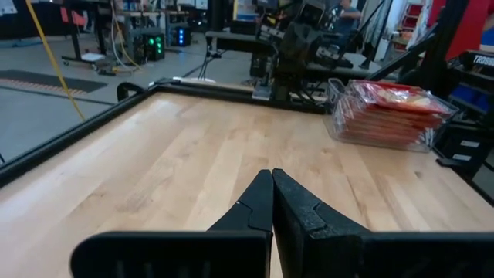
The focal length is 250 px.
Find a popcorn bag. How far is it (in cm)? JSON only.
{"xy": [388, 115], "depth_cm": 51.3}
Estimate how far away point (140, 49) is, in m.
4.403
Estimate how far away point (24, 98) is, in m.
2.766
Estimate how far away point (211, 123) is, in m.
0.578
